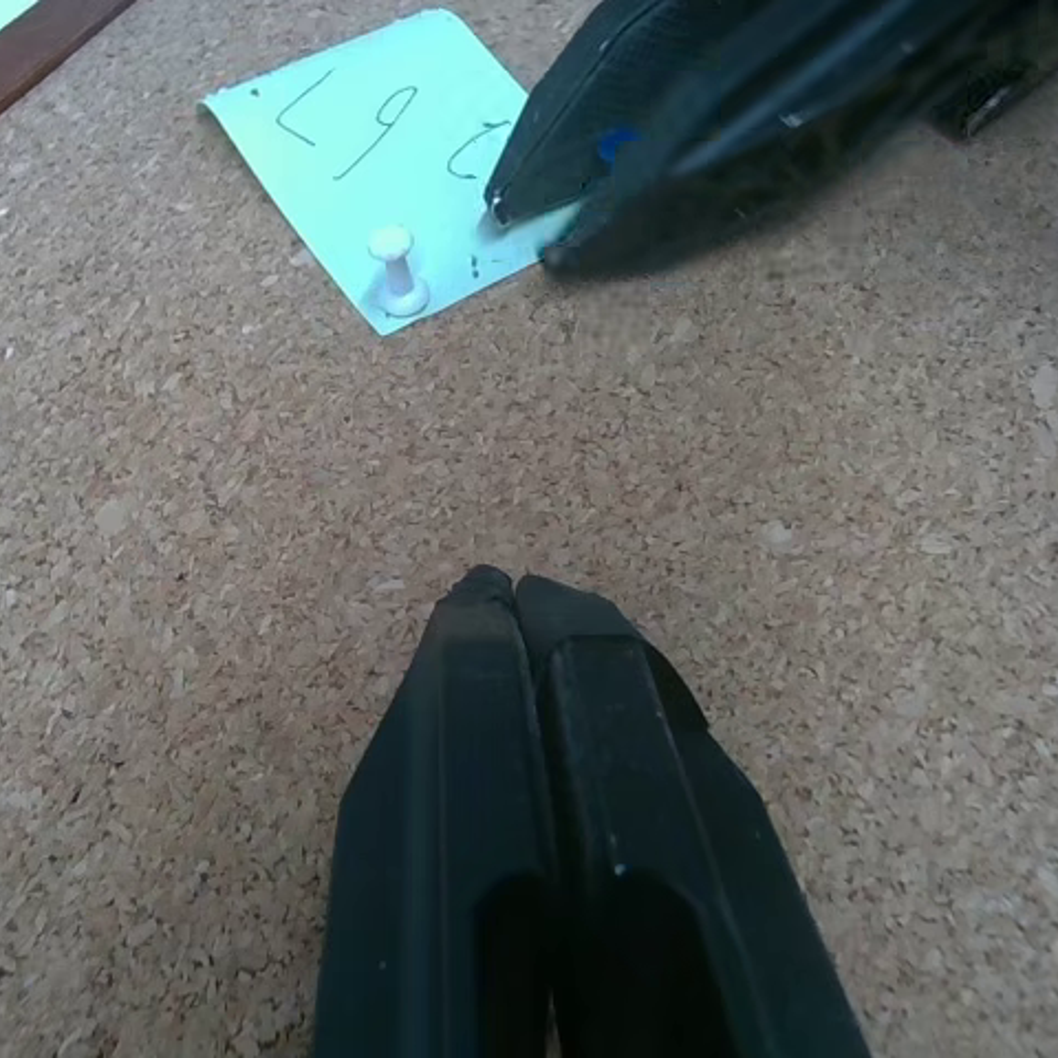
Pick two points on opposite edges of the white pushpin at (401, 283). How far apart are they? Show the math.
Real size ≈ 1.4 cm
Endpoints: (390, 226), (408, 316)
Size in pixels = √((408 − 390)² + (316 − 226)²) = 92 px
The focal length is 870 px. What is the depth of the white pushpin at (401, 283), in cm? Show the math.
Distance from the camera = focal length × real size ÷ size in pixels = 870 × 1.4 ÷ 92 = 13.2 cm
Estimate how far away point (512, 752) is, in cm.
6.5
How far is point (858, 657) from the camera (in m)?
0.100
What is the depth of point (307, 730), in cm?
10.0
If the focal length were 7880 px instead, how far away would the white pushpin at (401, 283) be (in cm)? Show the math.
Distance from the camera = focal length × real size ÷ size in pixels = 7880 × 1.4 ÷ 92 = 119.9 cm
